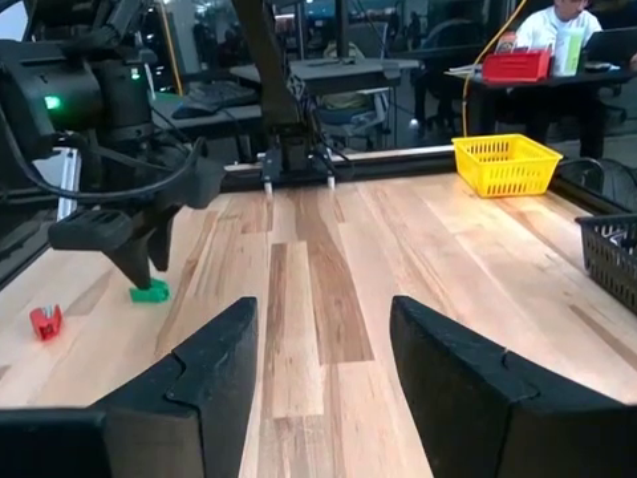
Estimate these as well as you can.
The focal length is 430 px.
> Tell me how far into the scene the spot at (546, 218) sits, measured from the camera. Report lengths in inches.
22.2 in from the camera.
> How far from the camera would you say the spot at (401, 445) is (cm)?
It's roughly 27.0 cm from the lens.
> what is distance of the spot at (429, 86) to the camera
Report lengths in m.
Around 3.469 m.
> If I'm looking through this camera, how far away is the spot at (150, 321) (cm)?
Maybe 40.0 cm.
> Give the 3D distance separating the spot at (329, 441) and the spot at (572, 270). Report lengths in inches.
That's roughly 12.4 in.
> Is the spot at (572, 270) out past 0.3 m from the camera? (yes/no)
yes
